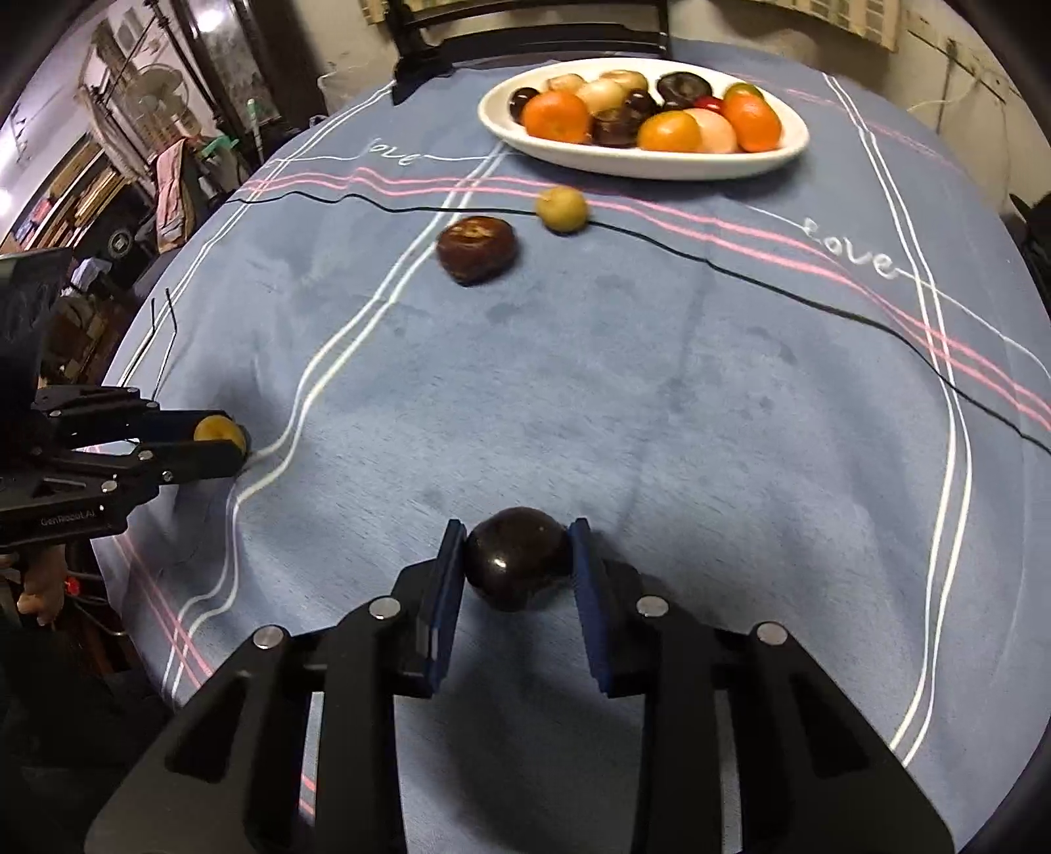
If this were one lens of a stereo pair, which would show the larger disparity between left and right images: the small dark fruit located at (519, 93) or the glossy dark fruit located at (519, 550)?
Answer:
the glossy dark fruit
Should the photographer's focus distance for the glossy dark fruit located at (519, 550) be set farther or nearer compared with that for the small yellow fruit located at (559, 205)?
Answer:
nearer
